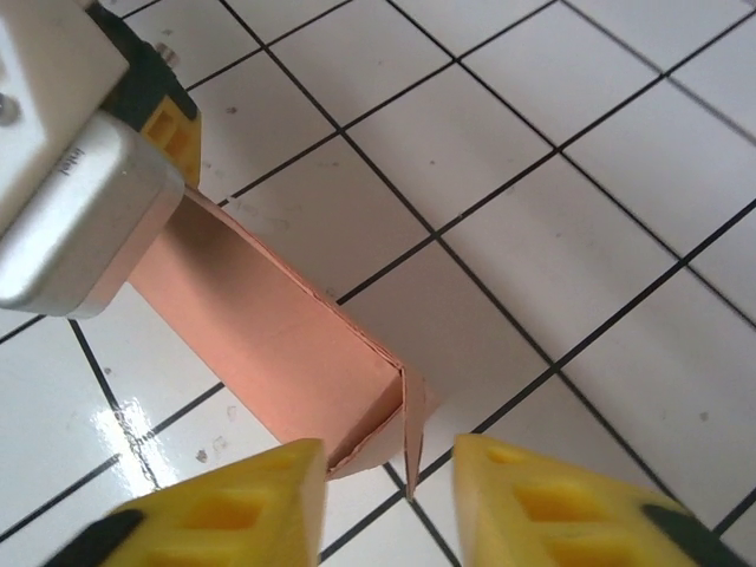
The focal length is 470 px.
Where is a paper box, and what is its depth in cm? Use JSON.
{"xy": [298, 363], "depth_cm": 14.4}
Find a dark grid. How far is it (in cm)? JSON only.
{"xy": [683, 260], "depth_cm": 26.4}
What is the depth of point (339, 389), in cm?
13.9
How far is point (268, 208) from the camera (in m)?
0.29
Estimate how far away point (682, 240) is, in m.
0.27
